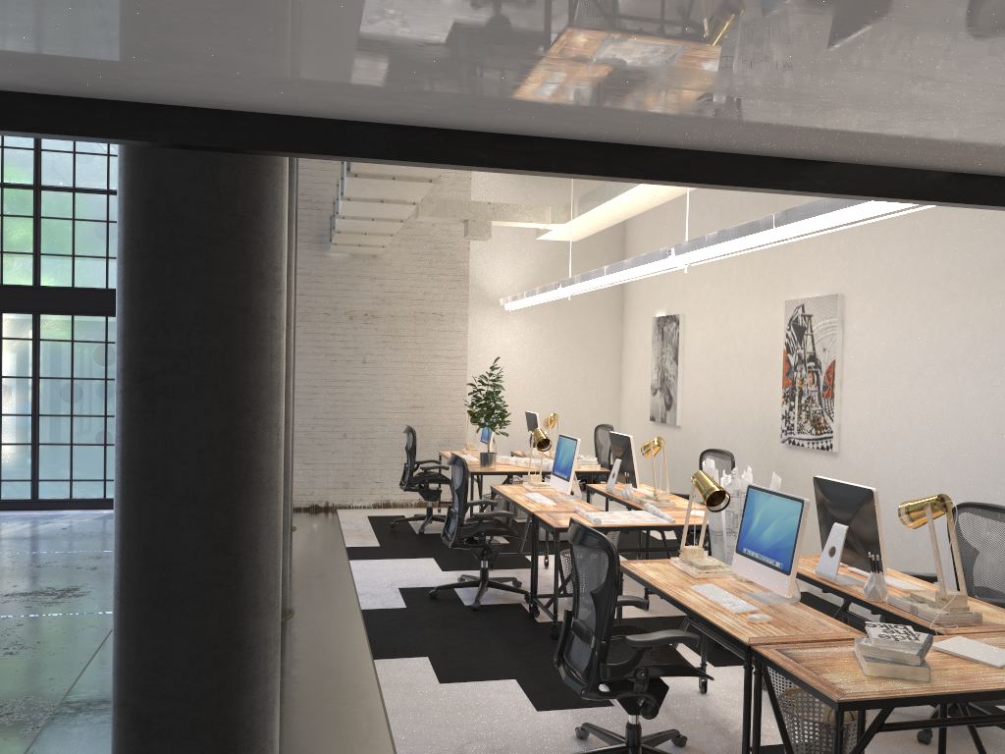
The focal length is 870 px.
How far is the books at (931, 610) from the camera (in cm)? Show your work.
Edge pixels: (894, 595), (976, 623)
True size ≈ 36.9 cm
Size in the image = √((976 - 894)² + (623 - 595)²) = 87 px
Depth = focal length · true size / size in the image = 870 · 36.9 / 87 = 369.0 cm
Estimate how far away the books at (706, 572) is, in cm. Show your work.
Edge pixels: (670, 559), (735, 576)
True size ≈ 33.7 cm
Size in the image = √((735 - 670)² + (576 - 559)²) = 67 px
Depth = focal length · true size / size in the image = 870 · 33.7 / 67 = 437.6 cm
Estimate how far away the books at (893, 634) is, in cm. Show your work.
Edge pixels: (865, 628), (928, 635)
True size ≈ 22.1 cm
Size in the image = √((928 - 865)² + (635 - 628)²) = 63 px
Depth = focal length · true size / size in the image = 870 · 22.1 / 63 = 305.2 cm
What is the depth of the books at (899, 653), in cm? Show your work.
Edge pixels: (855, 640), (929, 649)
True size ≈ 25.7 cm
Size in the image = √((929 - 855)² + (649 - 640)²) = 75 px
Depth = focal length · true size / size in the image = 870 · 25.7 / 75 = 298.1 cm
